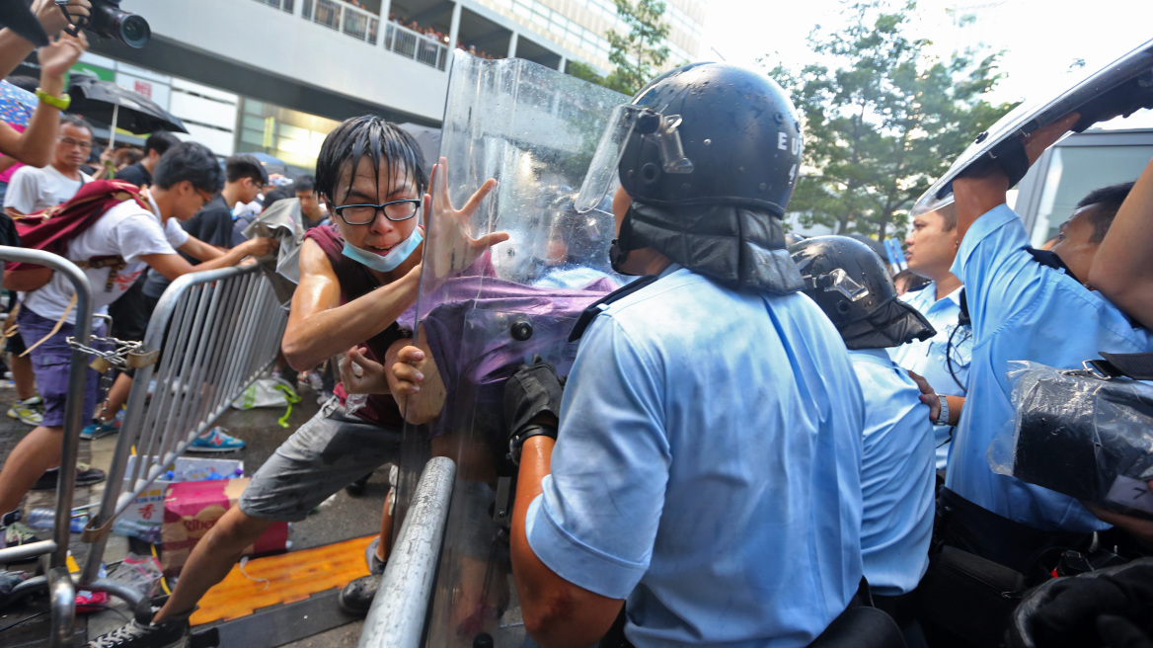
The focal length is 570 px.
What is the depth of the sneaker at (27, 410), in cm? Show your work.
Opposite edges: (7, 410), (43, 410)
Actual span across the view ≈ 25.8 cm
Span in pixels = 43 - 7 = 36 px
Distance from the camera = focal length · actual span / span in pixels = 570 · 25.8 / 36 = 408.5 cm
